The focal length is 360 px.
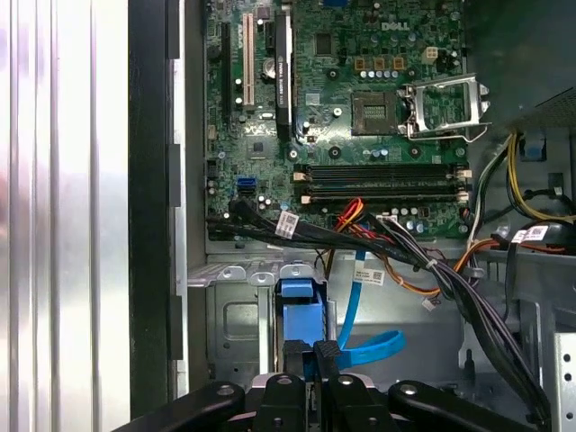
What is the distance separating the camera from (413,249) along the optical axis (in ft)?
0.89

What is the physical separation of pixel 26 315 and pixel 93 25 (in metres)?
0.30

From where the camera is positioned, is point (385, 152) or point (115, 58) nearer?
point (385, 152)

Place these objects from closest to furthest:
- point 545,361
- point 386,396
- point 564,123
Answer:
point 386,396 < point 545,361 < point 564,123

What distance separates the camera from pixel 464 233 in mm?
332

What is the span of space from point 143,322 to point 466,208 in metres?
0.29

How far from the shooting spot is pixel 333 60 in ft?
1.11

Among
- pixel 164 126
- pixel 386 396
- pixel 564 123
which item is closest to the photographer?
pixel 386 396

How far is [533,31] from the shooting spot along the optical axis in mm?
256

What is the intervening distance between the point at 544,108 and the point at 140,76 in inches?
10.80

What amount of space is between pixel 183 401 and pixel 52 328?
321mm

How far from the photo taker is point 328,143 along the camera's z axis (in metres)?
0.34

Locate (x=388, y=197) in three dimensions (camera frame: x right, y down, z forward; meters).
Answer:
(0.090, -0.020, 0.315)

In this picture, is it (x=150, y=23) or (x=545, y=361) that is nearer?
(x=150, y=23)

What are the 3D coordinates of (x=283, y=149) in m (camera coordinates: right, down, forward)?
(-0.002, -0.065, 0.334)

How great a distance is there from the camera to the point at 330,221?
12.97 inches

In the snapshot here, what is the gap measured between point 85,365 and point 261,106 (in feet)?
1.00

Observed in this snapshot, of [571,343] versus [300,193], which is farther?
[300,193]

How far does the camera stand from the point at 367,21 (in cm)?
33.7

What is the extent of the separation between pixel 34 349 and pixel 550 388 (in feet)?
1.38

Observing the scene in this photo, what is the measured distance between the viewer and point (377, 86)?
0.34 m

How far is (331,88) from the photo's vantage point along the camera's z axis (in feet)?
1.10

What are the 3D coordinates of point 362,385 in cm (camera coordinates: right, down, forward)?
(2.4, 5.2, 11.0)
